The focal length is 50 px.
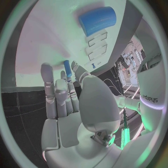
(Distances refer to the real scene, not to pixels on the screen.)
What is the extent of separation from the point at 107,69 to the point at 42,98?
104.7 centimetres

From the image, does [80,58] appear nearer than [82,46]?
No

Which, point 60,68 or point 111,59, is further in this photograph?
point 111,59

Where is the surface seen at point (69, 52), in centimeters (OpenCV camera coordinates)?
(-3.7, -6.9, 11.6)

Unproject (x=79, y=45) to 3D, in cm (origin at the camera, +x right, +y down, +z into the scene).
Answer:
(-0.8, -8.2, 11.1)

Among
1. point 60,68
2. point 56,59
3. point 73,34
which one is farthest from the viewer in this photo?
point 60,68

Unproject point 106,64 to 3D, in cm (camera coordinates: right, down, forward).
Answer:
(22.4, -13.9, 38.7)

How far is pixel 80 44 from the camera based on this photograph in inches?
4.33

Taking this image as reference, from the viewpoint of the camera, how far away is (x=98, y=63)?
268 mm

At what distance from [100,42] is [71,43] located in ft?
0.257

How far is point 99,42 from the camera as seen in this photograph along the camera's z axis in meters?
0.107

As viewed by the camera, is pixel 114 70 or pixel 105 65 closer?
pixel 105 65

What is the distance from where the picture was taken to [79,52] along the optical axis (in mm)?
137

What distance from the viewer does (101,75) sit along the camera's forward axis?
2.516 ft

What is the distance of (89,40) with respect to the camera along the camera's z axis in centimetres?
10.1

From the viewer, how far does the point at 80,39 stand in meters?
0.096

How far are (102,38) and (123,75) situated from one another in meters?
4.214

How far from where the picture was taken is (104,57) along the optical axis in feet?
0.751

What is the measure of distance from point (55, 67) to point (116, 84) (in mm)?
864

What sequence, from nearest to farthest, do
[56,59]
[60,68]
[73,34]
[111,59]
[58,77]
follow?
[73,34]
[56,59]
[60,68]
[58,77]
[111,59]

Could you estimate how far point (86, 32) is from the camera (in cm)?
5.6

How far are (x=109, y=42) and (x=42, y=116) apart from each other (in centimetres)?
92.4

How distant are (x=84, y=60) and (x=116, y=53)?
25.6 cm
